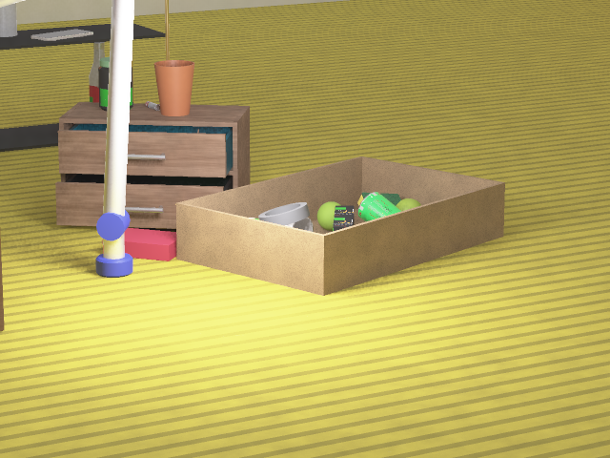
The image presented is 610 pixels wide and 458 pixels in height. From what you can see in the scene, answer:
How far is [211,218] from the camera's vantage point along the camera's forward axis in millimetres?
3806

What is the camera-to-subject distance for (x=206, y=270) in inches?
150.17

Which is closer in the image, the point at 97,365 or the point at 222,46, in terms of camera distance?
the point at 97,365

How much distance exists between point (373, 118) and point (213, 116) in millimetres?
1217

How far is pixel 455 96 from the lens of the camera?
18.612 ft

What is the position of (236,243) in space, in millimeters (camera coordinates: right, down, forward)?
(-137, 30, 3771)

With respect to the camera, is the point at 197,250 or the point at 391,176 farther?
the point at 391,176

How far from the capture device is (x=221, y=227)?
3.791 metres

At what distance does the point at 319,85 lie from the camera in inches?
230.63

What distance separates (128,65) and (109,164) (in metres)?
0.202

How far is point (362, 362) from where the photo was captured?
3.254 m

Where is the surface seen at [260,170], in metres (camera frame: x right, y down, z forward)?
(-0.111, -0.147, 4.702)

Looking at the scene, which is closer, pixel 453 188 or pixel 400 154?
pixel 453 188

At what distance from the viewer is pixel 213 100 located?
220.79 inches

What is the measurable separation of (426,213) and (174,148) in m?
0.598

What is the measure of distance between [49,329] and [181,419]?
0.540 m

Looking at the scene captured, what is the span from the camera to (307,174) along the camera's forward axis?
13.625 ft
